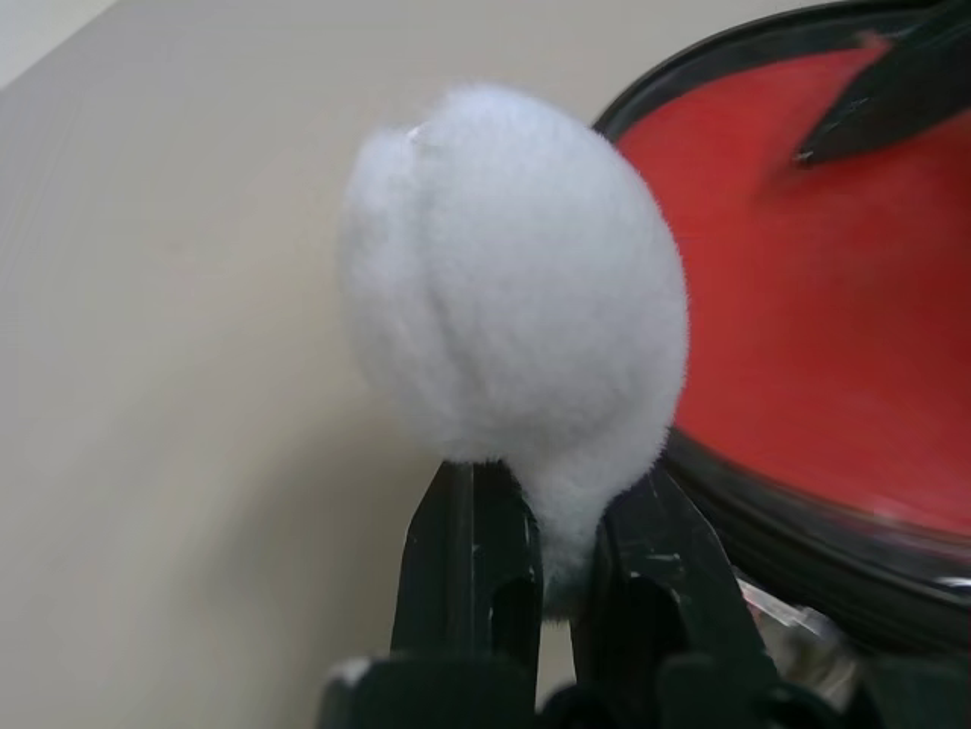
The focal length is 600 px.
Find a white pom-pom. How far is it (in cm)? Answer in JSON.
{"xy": [510, 327], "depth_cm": 5.7}
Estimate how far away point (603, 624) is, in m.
0.064
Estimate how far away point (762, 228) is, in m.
0.132
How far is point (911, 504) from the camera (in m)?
0.088
